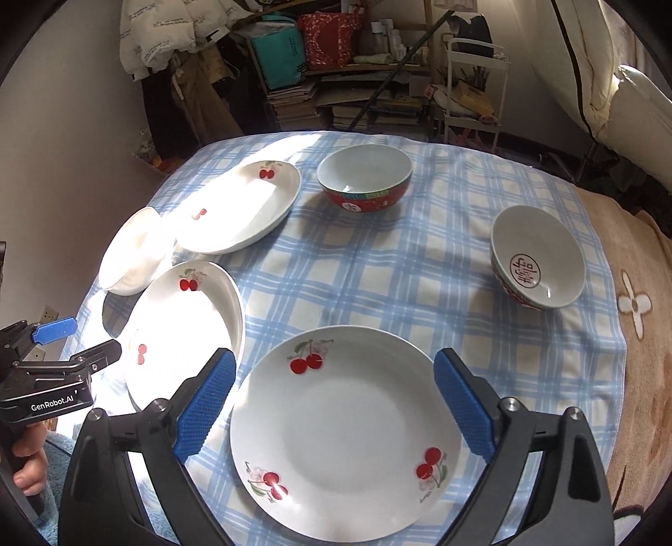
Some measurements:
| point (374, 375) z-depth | 0.207 m |
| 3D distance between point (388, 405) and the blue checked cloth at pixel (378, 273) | 0.125 m |
